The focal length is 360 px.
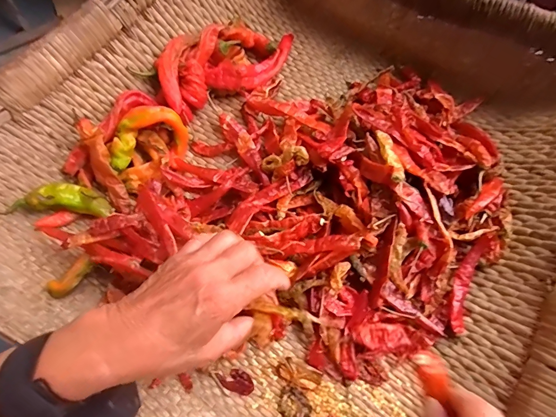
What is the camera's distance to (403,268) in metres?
0.351

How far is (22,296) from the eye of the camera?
1.134 ft

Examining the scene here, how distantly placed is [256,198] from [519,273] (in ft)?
0.907

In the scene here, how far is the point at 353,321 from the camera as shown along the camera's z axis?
34.9cm

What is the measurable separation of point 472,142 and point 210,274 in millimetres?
336

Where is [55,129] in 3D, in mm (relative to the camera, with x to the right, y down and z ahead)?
(-249, -89, 404)

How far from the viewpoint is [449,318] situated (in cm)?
35.2

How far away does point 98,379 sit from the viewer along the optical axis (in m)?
0.221

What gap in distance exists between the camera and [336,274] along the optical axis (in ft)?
1.115

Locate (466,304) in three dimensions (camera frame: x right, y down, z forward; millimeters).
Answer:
(191, 97, 367)

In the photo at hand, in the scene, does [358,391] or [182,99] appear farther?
[182,99]

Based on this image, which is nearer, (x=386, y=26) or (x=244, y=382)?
(x=244, y=382)

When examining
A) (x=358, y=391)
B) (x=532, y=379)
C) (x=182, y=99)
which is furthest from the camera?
(x=182, y=99)

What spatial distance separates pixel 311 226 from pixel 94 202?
22.8 cm

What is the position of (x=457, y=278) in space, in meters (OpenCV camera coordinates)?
(0.181, 0.070, 0.364)

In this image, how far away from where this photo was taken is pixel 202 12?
48.2 cm

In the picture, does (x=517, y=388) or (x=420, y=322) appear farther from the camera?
(x=420, y=322)

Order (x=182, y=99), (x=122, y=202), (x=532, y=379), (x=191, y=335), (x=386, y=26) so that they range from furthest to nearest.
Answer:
(x=386, y=26) → (x=182, y=99) → (x=122, y=202) → (x=532, y=379) → (x=191, y=335)

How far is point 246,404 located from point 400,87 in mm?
406

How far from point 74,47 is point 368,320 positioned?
0.419 m

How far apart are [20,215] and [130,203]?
11.0 cm

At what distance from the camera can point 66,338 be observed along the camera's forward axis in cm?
23.5

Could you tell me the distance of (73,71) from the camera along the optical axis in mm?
399
